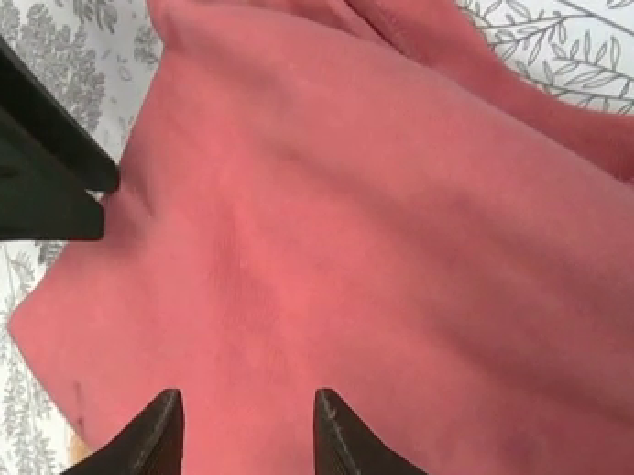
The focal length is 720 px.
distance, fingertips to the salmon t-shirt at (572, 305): 8.2 cm.
